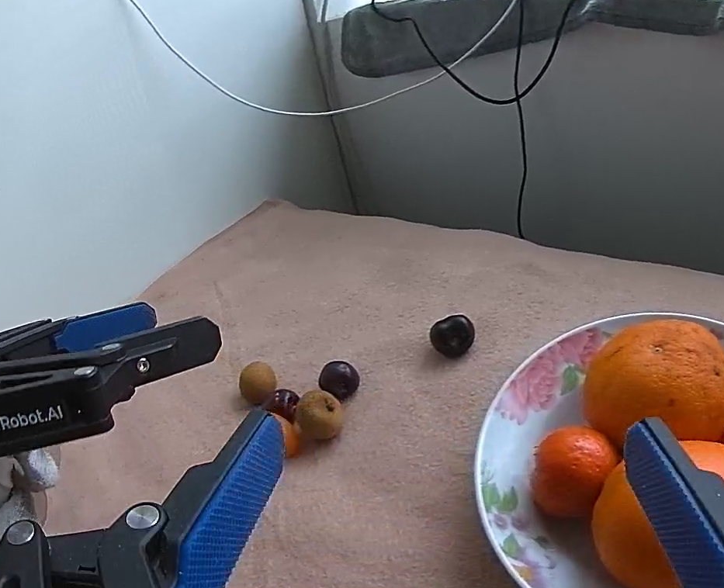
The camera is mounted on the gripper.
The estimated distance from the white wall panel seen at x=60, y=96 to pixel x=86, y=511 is 33.1 cm.
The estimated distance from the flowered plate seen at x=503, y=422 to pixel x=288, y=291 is 23.9 cm.
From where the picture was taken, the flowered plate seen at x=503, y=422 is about 21.2 cm away.
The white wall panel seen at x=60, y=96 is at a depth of 33.7 cm.
